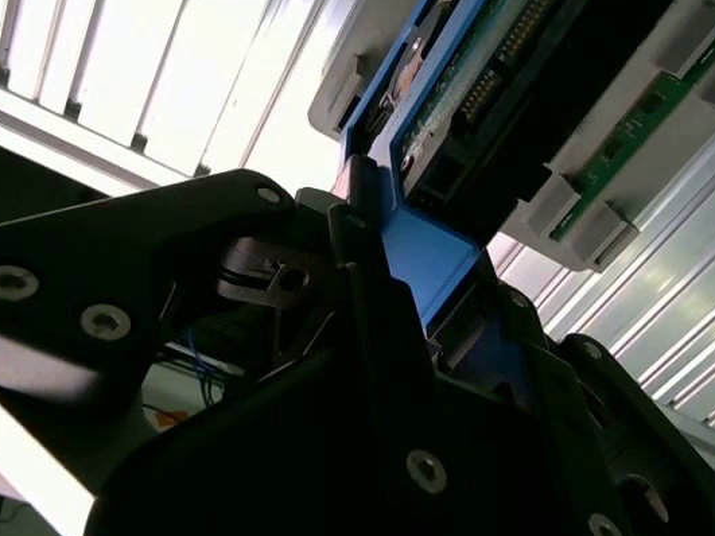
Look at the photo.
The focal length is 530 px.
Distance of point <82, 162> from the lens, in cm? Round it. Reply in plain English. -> Along the camera's viewing axis, point <82, 162> is 32 cm out.
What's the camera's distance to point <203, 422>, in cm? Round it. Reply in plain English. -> The depth of point <203, 422> is 7 cm.
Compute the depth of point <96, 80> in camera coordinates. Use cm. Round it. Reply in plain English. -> Along the camera's viewing axis, point <96, 80> is 30 cm out.
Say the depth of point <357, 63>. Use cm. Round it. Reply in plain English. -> In this image, the depth of point <357, 63> is roughly 27 cm.
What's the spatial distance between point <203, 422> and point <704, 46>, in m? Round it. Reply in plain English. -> The estimated distance from point <704, 46> to point <203, 422> is 0.30 m.
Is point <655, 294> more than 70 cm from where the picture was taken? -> no
